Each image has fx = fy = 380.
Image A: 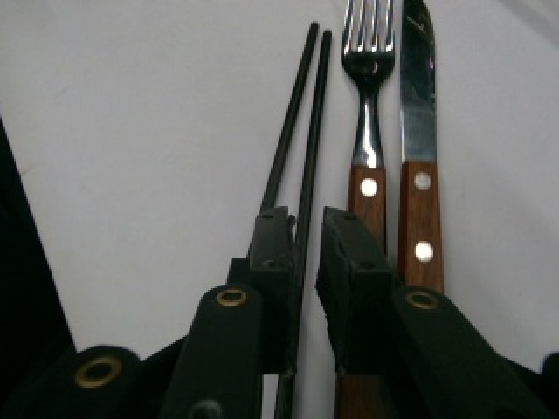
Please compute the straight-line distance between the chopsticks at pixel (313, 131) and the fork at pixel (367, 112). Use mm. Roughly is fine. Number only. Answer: 24
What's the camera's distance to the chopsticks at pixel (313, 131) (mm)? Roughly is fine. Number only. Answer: 159
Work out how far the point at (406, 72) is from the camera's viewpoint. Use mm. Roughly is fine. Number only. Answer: 167
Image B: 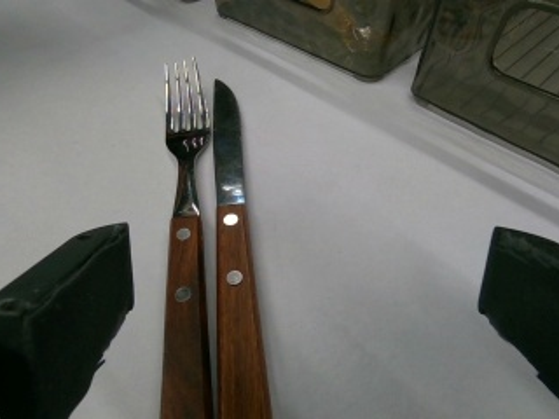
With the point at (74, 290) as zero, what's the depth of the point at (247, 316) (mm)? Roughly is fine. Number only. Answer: 67
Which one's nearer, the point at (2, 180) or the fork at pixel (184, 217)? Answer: fork at pixel (184, 217)
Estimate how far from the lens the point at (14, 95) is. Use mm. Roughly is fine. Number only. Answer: 234
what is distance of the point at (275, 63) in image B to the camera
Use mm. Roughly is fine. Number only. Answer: 244
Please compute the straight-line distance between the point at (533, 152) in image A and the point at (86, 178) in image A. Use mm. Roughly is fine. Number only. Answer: 183
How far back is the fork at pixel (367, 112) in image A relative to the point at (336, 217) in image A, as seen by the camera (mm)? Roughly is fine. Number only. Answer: 66
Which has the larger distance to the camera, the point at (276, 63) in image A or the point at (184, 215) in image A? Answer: point at (276, 63) in image A
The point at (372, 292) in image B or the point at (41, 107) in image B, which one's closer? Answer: point at (372, 292) in image B
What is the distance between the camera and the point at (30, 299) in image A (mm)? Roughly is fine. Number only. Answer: 221
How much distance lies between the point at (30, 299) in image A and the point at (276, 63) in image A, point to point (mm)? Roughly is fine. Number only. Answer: 197
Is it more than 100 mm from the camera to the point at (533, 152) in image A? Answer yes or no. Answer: yes
